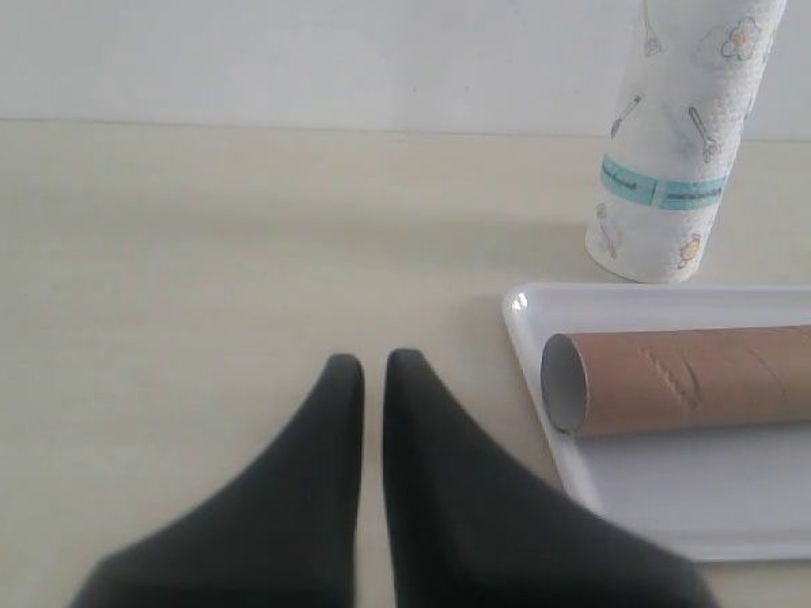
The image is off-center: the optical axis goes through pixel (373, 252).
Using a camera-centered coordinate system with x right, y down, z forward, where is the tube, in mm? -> (153, 63, 326)
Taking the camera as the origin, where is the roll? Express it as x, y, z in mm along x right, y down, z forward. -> (189, -81, 415)
